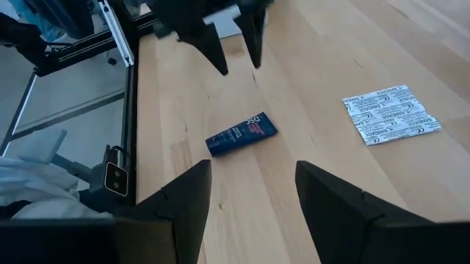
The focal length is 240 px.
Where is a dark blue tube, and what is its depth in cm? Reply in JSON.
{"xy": [255, 129], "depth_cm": 35.4}
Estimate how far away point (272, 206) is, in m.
0.30
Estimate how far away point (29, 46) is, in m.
0.58
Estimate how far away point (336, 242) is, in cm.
7.4
